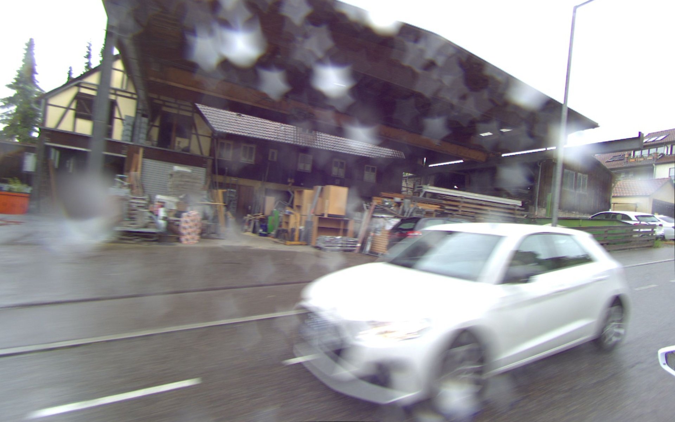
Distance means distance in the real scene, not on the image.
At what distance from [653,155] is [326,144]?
1561 inches

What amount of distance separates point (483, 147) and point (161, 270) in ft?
75.0

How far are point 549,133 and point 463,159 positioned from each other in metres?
6.68

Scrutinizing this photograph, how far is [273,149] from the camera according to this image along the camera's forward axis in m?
25.0

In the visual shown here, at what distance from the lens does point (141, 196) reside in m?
12.4

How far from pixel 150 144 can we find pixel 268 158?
7715 millimetres

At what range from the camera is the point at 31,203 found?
56.2ft

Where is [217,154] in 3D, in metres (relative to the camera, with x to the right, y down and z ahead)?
(-8.50, -3.89, 23.88)

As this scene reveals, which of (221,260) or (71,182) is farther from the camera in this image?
(71,182)

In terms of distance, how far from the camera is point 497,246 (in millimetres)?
5020

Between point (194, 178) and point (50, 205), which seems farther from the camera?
point (50, 205)

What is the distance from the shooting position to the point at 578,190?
75.0 feet

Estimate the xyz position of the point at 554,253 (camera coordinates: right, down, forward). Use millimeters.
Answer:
(2388, 429, 3859)

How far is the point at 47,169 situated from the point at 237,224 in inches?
391

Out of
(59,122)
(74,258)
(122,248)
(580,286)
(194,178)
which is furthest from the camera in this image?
(59,122)

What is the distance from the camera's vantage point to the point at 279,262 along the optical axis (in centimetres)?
820

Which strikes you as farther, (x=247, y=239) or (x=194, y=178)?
(x=194, y=178)

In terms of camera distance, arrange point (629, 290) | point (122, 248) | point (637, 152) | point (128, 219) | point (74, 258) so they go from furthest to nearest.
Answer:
point (637, 152)
point (128, 219)
point (122, 248)
point (74, 258)
point (629, 290)

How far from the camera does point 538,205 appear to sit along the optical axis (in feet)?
70.0

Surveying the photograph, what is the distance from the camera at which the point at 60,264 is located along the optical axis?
639cm

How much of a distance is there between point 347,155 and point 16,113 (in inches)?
1007

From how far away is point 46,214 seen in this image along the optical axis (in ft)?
49.7

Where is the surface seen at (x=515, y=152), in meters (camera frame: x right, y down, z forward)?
(11.06, -3.71, 21.88)
